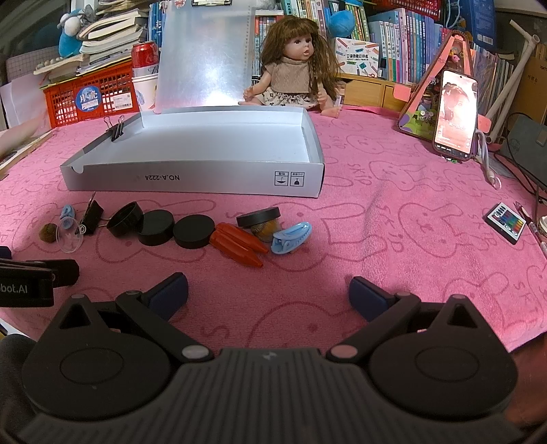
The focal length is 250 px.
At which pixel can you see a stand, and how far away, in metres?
(424, 108), 0.415 metres

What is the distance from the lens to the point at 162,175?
0.754ft

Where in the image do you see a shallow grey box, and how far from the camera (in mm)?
(191,177), 231 mm

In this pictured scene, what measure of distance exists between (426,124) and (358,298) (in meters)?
0.466

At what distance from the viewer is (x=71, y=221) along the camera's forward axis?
19.1cm

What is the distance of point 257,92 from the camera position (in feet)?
1.727

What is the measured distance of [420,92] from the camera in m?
0.394

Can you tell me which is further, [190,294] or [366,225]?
[366,225]

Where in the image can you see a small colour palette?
[505, 222]

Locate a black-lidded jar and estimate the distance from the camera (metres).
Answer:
(259, 220), 0.186 metres

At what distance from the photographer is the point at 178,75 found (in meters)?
0.507

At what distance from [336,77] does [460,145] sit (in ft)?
1.039

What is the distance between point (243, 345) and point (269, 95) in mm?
544

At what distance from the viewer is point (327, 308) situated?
14.9cm

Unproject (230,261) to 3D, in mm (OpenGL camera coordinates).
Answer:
(-28, -31, -177)

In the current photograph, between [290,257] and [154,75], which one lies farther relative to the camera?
[154,75]

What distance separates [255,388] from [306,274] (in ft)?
0.421

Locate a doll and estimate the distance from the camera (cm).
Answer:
(294, 77), 50.1 cm

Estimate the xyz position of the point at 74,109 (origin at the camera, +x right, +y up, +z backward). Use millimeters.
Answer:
(-595, 331, -554)

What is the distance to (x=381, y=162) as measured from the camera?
32.7 cm

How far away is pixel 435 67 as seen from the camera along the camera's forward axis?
348mm

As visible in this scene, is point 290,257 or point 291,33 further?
point 291,33
